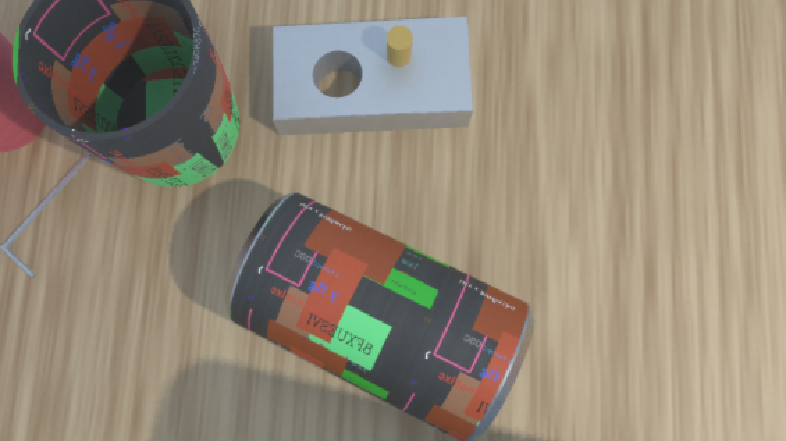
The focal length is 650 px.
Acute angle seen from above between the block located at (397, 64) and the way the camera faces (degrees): 86
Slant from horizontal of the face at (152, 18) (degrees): 87
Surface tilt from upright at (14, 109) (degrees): 6
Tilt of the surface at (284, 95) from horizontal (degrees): 0
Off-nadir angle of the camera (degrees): 12
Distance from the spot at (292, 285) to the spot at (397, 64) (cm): 13
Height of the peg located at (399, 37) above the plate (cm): 2
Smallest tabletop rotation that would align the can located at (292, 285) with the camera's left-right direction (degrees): 26
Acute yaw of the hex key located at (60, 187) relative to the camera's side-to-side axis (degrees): 51
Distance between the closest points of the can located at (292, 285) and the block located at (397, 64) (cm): 4
